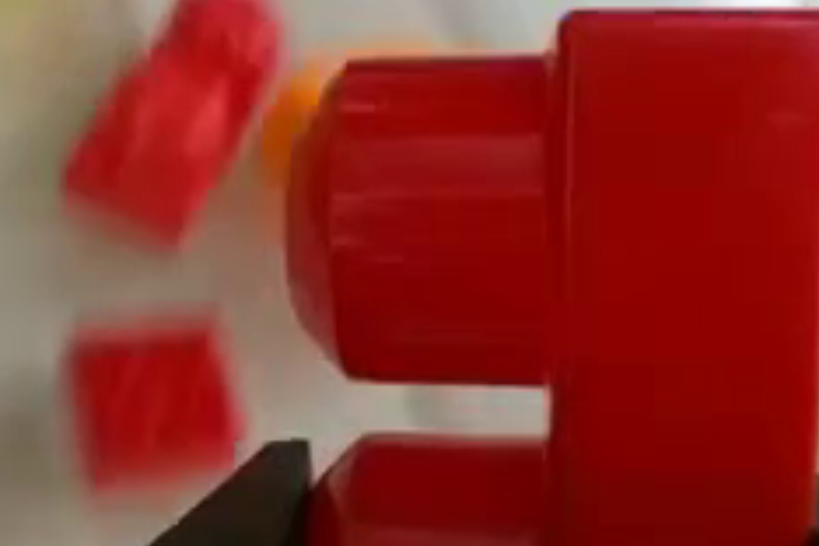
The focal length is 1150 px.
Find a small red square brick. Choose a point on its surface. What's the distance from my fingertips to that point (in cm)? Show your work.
Where the fingertips would meet: at (538, 504), depth: about 10.9 cm
Small red square brick: at (145, 369), depth: about 24.0 cm
Ahead = object depth - fingertip depth = 24.0 - 10.9 = 13.1 cm
Right of the fingertips: about -6.9 cm
Down from the fingertips: about -0.6 cm
Distance = sqrt(ahead^2 + right^2 + down^2) = sqrt(13.1^2 + (-6.9)^2 + (-0.6)^2) = 14.8 cm
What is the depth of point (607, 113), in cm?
7.9
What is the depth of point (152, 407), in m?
0.236
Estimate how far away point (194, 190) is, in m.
0.264
